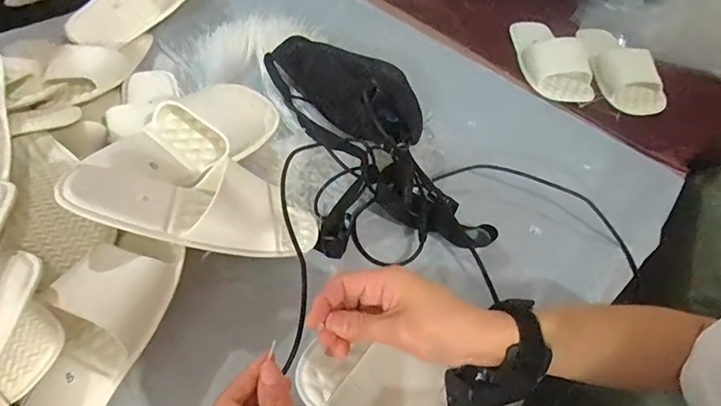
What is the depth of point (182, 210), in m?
0.436
